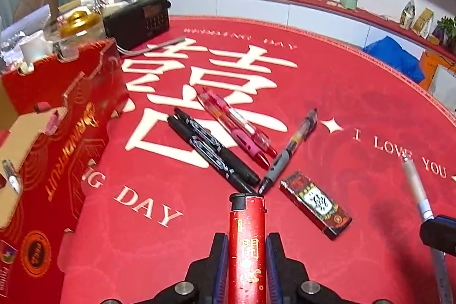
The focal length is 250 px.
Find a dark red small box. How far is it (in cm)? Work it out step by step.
Position in the image: (316, 205)
Opposite edges: (287, 176), (343, 230)
Span in pixels = sqrt((343 - 287)^2 + (230 - 176)^2) = 78 px
True span ≈ 6.6 cm
Depth = focal length * true span / span in pixels = 250 * 6.6 / 78 = 21.2 cm
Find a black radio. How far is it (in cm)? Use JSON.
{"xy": [138, 21], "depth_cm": 37.7}
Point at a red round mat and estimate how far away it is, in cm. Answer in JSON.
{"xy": [392, 99], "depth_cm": 32.9}
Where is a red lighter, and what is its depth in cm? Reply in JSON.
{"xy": [247, 267], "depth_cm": 11.3}
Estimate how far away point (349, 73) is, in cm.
36.5
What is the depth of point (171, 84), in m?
0.316
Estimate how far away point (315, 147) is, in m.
0.251
